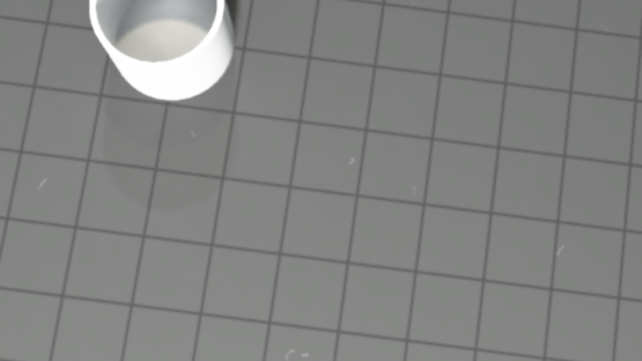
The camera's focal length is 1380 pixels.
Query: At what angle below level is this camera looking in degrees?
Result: 80
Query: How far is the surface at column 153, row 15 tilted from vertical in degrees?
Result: 90
